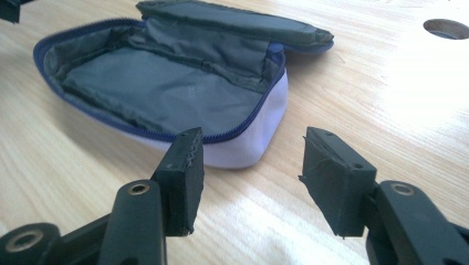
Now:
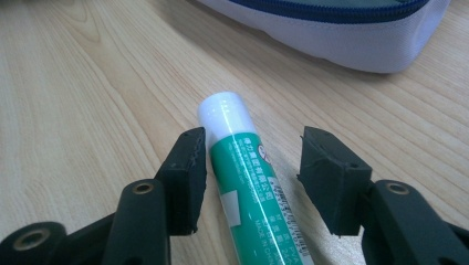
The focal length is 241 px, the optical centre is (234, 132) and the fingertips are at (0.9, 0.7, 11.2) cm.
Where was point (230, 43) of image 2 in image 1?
[121, 148]
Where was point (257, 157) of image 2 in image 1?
out of view
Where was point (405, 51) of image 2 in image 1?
[250, 152]
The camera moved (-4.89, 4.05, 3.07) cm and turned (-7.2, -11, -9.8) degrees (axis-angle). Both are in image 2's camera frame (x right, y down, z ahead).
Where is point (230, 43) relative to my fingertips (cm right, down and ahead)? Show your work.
Match in image 1: (121, 148)
Lens distortion: small
Corrected for the turn = (121, 148) rotated by (7.2, 11, 9.8) degrees = (174, 103)
Parallax in y = 103 - 43 = 60 px
Pixels from centre = 103 - 132 = -29 px
Depth = (focal length * move down - pixels from centre * move ahead) / parallax = (241 * 4.05 - (-29) * 3.07) / 60 = (976.05 - (-89.03)) / 60 = 1065.08 / 60 = 17.8 cm
Right of the camera = (x - centre x) * depth / focal length = (230 - 234) * 17.8 / 241 = -0.3 cm
Down from the camera = (y - centre y) * depth / focal length = (43 - 132) * 17.8 / 241 = -6.6 cm
From the fingertips = (right, down, depth) - fingertips = (-0.3, -6.6, 17.8) - (0.9, 0.7, 11.2) = (-1.2, -7.3, 6.6) cm
If I closed now, would that point be between the fingertips? no
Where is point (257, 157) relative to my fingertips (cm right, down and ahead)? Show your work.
Match in image 1: out of view, so can't triangulate
Estimated depth ≈ 8.6 cm
Right of the camera = (x - centre x) * depth / focal length = (257 - 234) * 8.6 / 241 = 0.8 cm
Down from the camera = (y - centre y) * depth / focal length = (157 - 132) * 8.6 / 241 = 0.9 cm
From the fingertips = (right, down, depth) - fingertips = (0.8, 0.9, 8.6) - (0.9, 0.7, 11.2) = (-0.1, 0.2, -2.6) cm
If I closed now, would that point be between the fingertips? maybe
